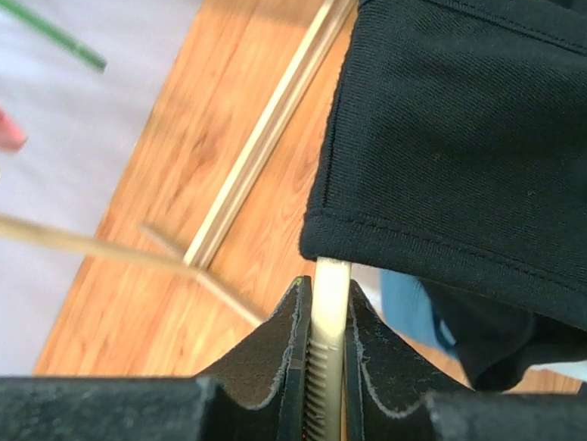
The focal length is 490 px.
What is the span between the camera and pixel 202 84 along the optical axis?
0.775m

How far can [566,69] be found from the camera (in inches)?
4.30

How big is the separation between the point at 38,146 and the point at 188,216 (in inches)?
8.89

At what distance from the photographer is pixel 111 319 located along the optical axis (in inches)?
29.53

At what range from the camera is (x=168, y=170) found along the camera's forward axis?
76.7 cm

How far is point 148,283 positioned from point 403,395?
702mm

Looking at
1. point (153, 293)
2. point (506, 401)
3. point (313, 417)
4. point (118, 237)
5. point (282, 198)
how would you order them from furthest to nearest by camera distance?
point (118, 237) → point (153, 293) → point (282, 198) → point (313, 417) → point (506, 401)

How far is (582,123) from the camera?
0.368 feet

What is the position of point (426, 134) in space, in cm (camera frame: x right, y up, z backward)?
(3.0, 1.9, -11.0)

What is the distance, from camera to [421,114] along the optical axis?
0.358 ft

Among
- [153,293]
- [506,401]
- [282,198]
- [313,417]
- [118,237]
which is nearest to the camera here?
[506,401]

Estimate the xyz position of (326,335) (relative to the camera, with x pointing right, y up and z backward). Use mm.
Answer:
(7, -25, -107)

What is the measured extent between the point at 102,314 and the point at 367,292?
490 millimetres

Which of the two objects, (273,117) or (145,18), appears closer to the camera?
(273,117)

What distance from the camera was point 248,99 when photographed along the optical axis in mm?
717

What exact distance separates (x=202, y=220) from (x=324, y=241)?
614mm

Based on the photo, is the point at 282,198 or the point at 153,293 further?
the point at 153,293

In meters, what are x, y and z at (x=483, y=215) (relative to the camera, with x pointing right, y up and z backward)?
(0.044, 0.001, -0.111)

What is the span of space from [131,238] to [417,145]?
71.9 cm

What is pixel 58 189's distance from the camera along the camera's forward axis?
0.749 metres

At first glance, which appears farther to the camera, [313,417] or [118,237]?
[118,237]

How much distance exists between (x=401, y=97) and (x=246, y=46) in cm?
68.6

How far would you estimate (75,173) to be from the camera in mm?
761
